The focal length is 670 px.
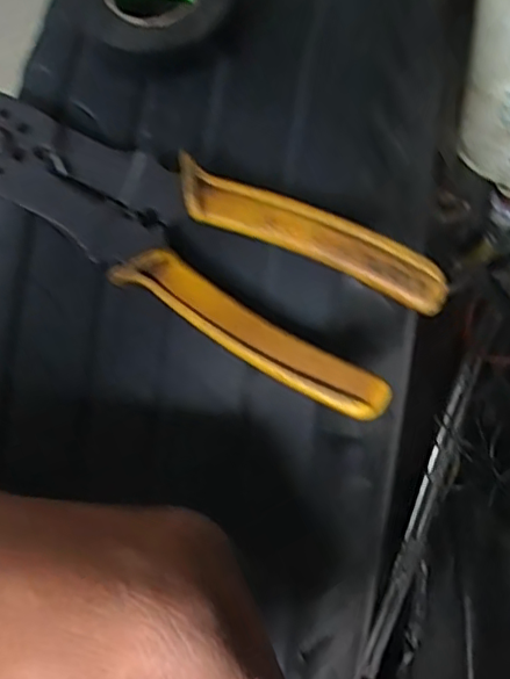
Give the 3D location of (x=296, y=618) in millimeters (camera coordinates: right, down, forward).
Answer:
(16, 111, 268)

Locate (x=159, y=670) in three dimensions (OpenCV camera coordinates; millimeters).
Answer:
(-21, 73, 148)

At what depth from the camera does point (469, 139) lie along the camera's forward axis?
1.159 feet

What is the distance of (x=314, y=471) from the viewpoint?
0.24 metres

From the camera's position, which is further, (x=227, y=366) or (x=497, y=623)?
(x=497, y=623)

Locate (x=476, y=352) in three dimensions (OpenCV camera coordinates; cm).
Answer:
(20.8, 1.2, 63.4)

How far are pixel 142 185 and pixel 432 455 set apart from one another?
51.6cm

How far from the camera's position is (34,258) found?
25.9 centimetres

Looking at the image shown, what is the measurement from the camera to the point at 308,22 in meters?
0.28

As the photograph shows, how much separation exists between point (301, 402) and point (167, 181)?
9.6 cm

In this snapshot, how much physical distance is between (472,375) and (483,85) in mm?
373

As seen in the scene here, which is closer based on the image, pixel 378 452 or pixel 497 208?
pixel 378 452

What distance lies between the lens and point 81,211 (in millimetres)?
248

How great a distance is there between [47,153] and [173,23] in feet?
0.23

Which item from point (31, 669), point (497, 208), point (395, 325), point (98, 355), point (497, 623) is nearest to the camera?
point (31, 669)

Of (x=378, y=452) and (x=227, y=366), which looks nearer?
(x=227, y=366)

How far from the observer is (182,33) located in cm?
26.0

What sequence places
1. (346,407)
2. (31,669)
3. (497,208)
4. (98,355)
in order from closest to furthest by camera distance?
1. (31,669)
2. (346,407)
3. (98,355)
4. (497,208)

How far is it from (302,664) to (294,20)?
265mm

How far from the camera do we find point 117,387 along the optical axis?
258mm

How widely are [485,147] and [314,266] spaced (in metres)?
0.16

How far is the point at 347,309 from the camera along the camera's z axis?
25.5 cm

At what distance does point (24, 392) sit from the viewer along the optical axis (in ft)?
0.87
